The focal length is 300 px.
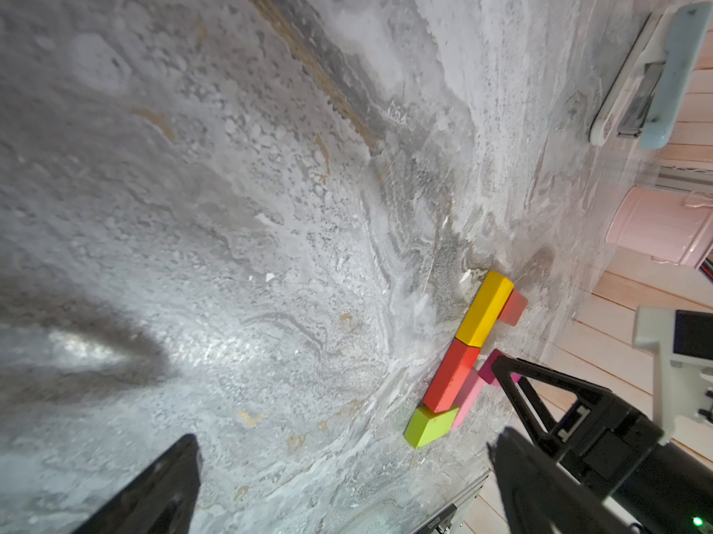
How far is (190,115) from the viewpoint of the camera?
0.078 metres

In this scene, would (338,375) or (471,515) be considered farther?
(471,515)

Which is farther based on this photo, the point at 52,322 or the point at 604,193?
the point at 604,193

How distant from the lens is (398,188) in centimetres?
14.0

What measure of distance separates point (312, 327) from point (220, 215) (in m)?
0.065

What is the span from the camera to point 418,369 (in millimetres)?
231

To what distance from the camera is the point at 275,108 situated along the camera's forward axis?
0.092 metres

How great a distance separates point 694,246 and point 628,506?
41.6 centimetres

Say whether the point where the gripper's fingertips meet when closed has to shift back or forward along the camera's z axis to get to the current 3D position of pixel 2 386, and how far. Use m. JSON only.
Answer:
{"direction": "back", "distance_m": 0.021}

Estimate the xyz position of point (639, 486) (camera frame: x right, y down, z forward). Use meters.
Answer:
(0.180, 0.131, 0.193)

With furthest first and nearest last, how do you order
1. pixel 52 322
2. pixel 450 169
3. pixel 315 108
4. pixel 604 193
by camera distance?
pixel 604 193
pixel 450 169
pixel 315 108
pixel 52 322

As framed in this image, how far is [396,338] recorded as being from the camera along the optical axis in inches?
7.57

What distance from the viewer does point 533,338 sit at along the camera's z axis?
1.513ft

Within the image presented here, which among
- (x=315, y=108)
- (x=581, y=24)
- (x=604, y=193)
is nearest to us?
(x=315, y=108)

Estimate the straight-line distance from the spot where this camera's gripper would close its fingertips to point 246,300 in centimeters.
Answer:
5.8

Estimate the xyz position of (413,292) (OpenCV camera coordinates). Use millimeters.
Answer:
(34, 15, 183)

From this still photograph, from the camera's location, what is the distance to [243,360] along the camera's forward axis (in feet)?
0.392

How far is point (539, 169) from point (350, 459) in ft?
0.817

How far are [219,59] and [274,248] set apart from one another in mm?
55

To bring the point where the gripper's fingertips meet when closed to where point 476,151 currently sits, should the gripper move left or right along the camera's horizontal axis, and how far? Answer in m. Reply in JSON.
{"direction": "right", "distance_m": 0.069}

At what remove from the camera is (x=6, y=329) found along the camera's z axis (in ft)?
0.229

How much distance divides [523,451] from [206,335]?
0.346 feet

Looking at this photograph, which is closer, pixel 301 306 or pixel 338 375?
pixel 301 306

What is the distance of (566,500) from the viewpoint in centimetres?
6.8

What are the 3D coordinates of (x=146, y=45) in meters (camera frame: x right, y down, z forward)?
(-0.048, -0.048, 0.068)

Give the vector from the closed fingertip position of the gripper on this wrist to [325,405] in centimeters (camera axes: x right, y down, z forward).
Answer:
(-1.5, 2.1, 7.5)

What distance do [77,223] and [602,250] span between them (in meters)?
0.688
